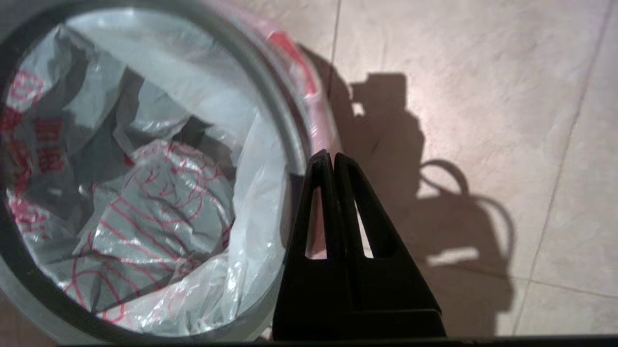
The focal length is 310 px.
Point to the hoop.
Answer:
(270, 91)

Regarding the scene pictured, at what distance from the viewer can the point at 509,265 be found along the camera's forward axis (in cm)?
39.8

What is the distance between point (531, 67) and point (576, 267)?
0.25 meters

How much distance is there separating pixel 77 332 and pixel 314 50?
36.8 cm

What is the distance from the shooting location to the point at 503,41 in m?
0.35

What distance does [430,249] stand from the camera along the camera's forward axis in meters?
0.42

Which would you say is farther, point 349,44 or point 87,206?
point 349,44

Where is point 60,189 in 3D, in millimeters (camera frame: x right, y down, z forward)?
(-185, 11, 228)

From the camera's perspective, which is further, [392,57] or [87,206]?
[392,57]

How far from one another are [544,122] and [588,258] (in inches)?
6.92

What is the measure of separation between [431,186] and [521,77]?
161mm

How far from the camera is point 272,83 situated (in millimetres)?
156

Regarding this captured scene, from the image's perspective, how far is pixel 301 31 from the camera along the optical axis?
0.40 meters

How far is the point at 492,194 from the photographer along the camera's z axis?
389mm

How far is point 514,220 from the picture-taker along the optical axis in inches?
15.28

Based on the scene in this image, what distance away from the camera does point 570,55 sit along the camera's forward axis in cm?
34.2

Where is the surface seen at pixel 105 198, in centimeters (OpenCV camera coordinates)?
(-16.1, 1.9, 24.2)
